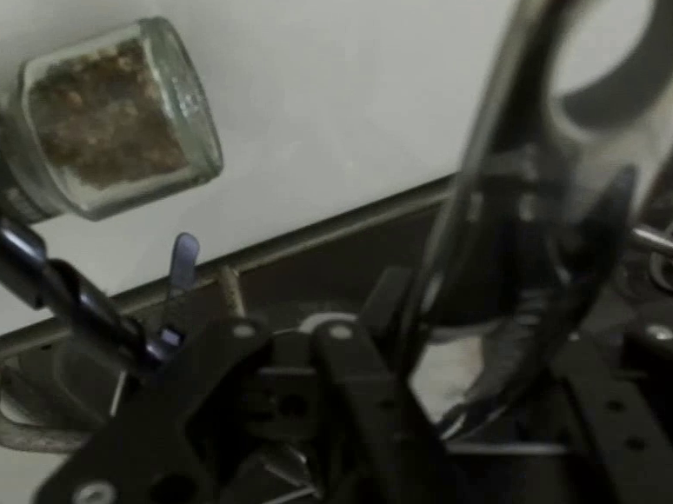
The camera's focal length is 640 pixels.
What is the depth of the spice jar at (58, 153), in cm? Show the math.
True span: about 3.8 cm
Opposite edges: (26, 62), (81, 215)
Span in the image = sqrt((81 - 26)^2 + (215 - 62)^2) = 163 px
Depth = focal length * true span / span in the image = 640 * 3.8 / 163 = 14.9 cm
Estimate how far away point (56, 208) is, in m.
0.158
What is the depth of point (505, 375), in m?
0.107
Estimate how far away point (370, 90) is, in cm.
19.6
